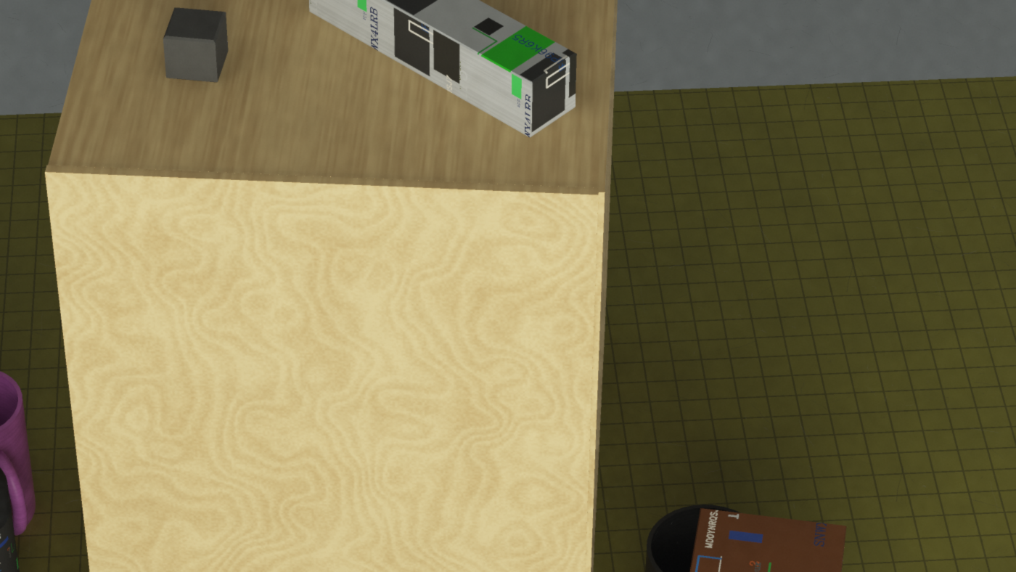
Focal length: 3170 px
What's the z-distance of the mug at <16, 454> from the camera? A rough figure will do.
approx. 226 centimeters
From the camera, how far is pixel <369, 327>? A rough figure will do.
approx. 187 centimeters
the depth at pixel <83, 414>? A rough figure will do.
approx. 193 centimeters
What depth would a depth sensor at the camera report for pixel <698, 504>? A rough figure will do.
approx. 234 centimeters
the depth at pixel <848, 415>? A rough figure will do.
approx. 241 centimeters
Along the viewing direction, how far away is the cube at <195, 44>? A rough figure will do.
approx. 186 centimeters
